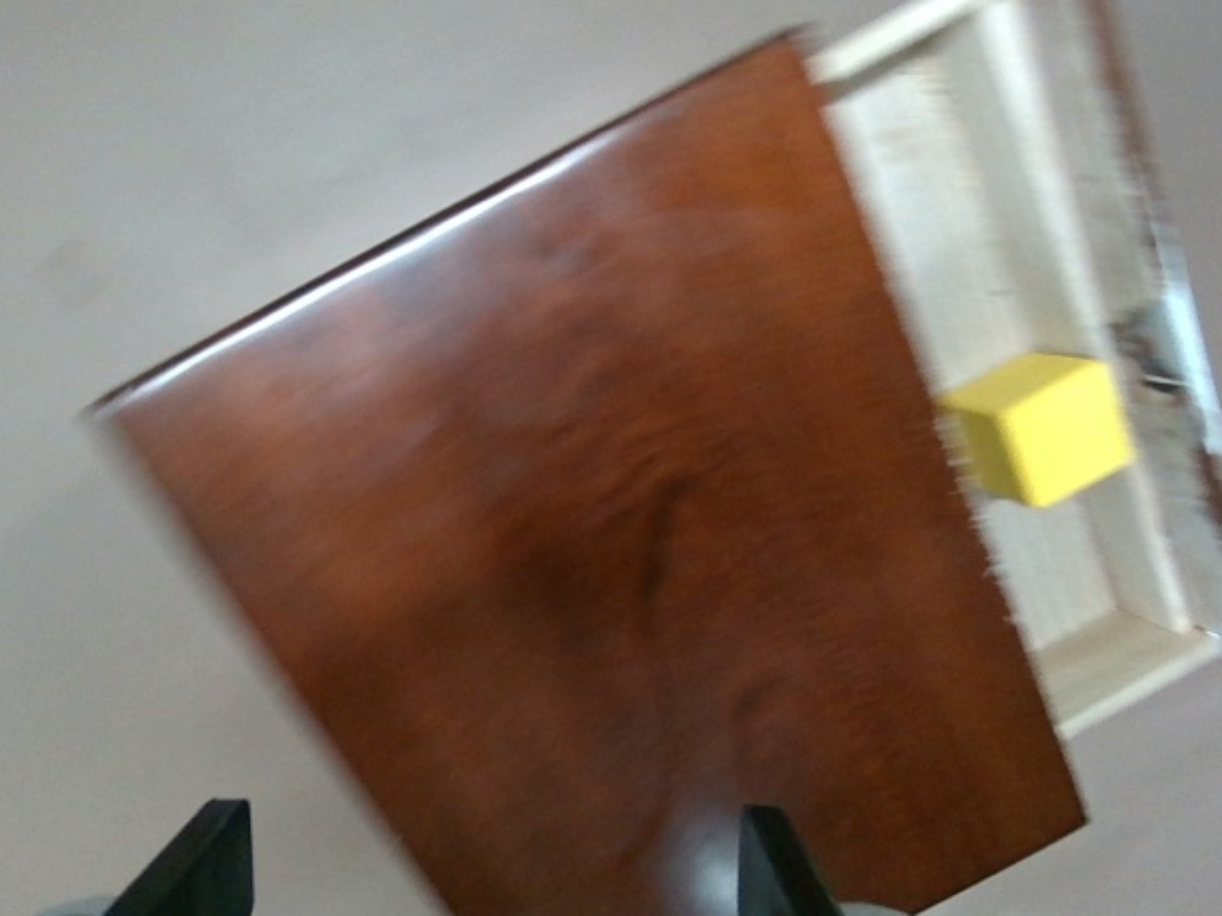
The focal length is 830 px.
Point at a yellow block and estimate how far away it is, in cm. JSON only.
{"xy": [1045, 426], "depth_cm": 34.7}
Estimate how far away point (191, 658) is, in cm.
50.4
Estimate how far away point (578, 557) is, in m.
0.294
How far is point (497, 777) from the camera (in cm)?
31.4
